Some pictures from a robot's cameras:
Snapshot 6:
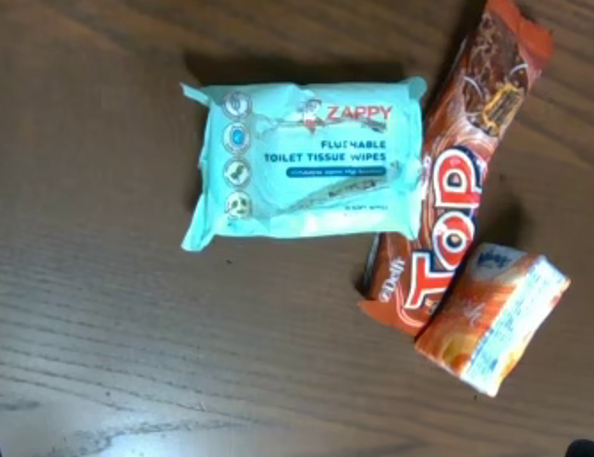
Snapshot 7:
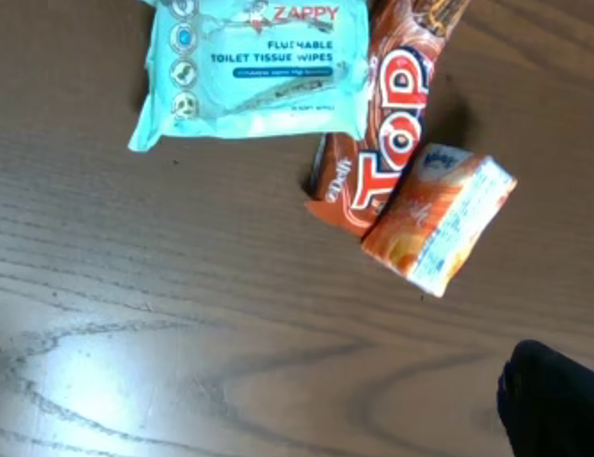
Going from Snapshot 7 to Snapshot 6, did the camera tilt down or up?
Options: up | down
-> up
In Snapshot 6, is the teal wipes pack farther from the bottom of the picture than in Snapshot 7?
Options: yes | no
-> no
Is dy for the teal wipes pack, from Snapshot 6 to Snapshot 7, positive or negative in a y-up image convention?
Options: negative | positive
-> positive
